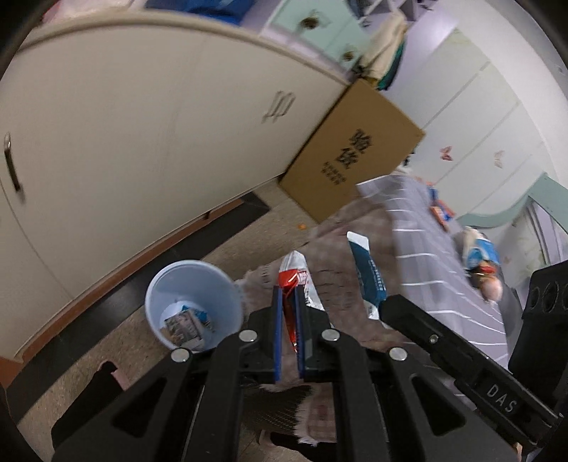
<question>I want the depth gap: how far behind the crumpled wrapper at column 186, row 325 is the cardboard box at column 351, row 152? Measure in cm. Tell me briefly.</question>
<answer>Something like 43.1 centimeters.</answer>
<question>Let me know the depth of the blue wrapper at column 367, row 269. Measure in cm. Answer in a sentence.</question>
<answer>It's roughly 15.2 centimeters from the lens.</answer>
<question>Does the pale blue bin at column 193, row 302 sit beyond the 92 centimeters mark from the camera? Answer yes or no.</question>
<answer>No</answer>
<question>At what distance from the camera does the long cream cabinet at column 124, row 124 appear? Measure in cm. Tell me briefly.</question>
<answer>Estimated at 26.7 centimeters.</answer>
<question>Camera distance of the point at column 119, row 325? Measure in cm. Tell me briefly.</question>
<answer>Depth: 52.8 centimeters.</answer>
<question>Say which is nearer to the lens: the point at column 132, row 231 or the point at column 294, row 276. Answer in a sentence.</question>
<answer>It's the point at column 294, row 276.</answer>
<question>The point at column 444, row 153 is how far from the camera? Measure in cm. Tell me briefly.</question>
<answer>Roughly 129.4 centimeters from the viewpoint.</answer>
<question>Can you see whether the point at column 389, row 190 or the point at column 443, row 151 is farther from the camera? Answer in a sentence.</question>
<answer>The farther one is the point at column 443, row 151.</answer>
